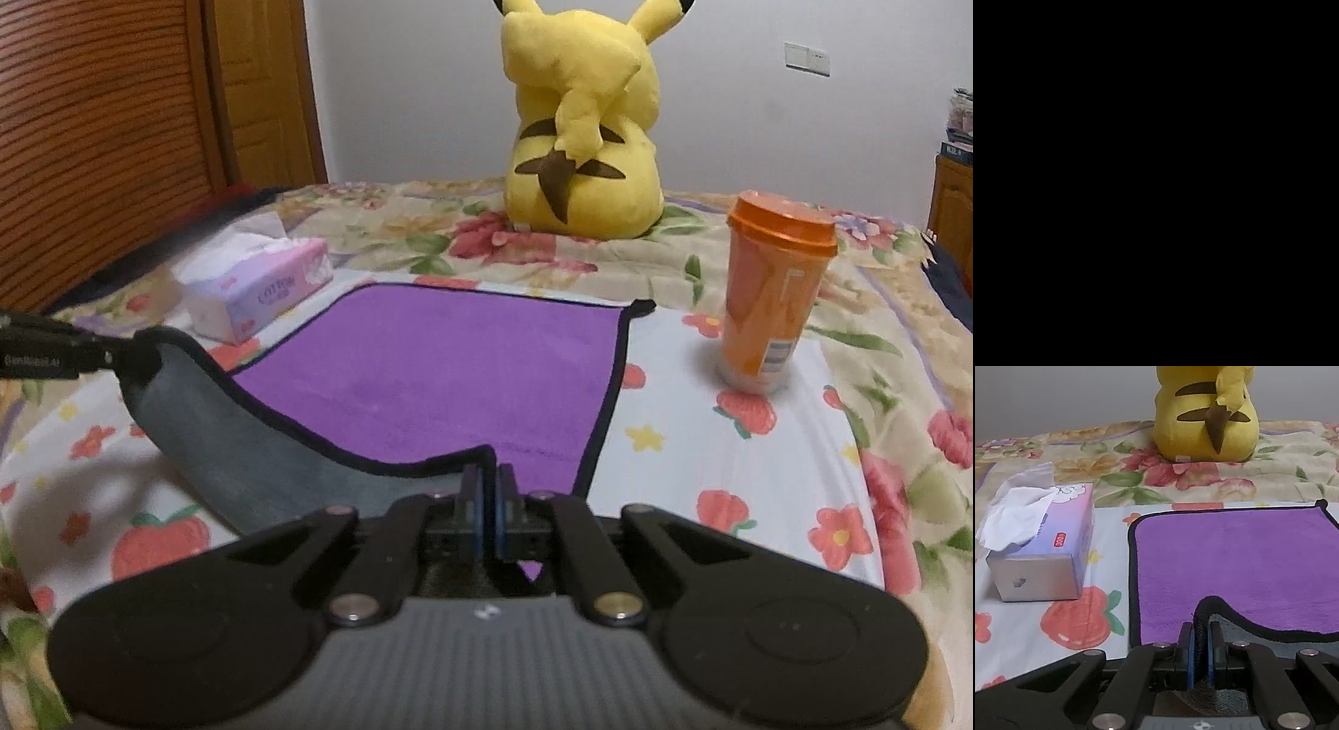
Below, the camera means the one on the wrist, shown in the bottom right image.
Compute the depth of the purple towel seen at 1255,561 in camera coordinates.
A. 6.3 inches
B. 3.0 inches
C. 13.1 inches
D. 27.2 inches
C
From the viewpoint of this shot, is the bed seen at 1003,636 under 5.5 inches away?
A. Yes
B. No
B
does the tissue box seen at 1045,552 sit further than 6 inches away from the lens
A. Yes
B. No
A
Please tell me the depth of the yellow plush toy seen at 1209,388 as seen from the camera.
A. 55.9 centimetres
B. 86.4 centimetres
A
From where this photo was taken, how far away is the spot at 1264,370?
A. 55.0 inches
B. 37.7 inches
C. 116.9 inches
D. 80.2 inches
A
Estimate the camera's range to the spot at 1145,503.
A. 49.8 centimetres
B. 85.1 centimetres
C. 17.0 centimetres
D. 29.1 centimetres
A
